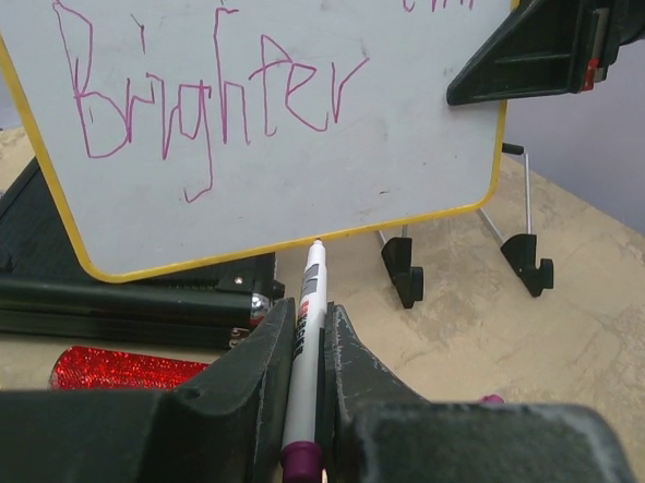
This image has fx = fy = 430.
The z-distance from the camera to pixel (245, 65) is 248 millimetres.
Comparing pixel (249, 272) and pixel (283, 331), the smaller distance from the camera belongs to pixel (283, 331).
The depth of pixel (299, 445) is 92 millimetres.
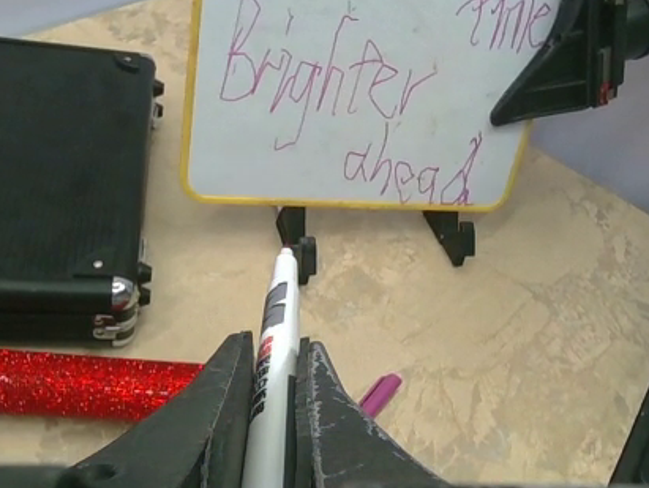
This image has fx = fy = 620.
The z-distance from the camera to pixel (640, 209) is 691 millimetres.
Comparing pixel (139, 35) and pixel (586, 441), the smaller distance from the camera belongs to pixel (586, 441).
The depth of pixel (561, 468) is 440 millimetres.
